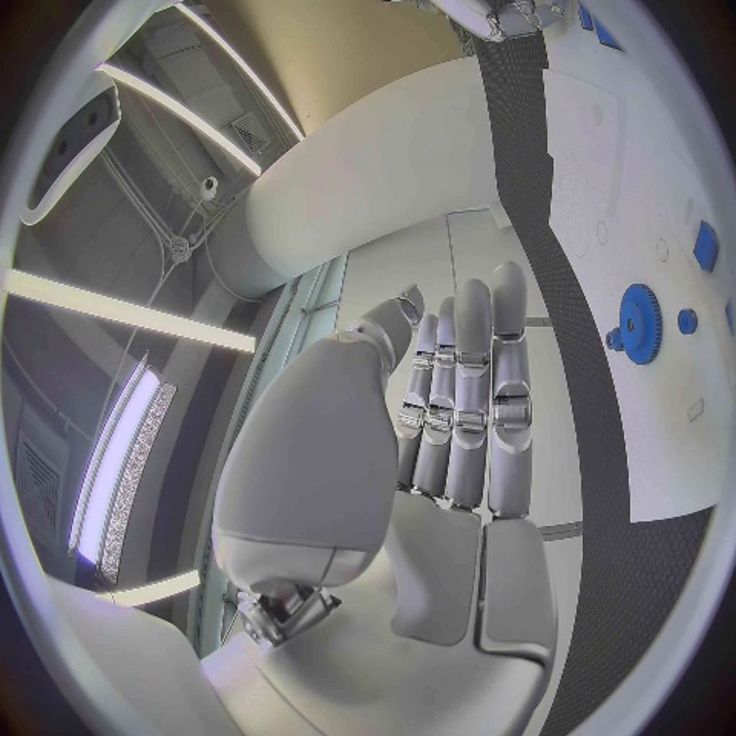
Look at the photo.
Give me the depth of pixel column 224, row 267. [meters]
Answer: 1.488 m
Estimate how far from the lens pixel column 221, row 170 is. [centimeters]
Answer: 169.8 cm
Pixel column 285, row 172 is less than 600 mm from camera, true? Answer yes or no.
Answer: no
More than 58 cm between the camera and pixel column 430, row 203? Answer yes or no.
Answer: yes
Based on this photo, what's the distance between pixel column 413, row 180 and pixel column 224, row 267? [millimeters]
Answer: 1634 mm
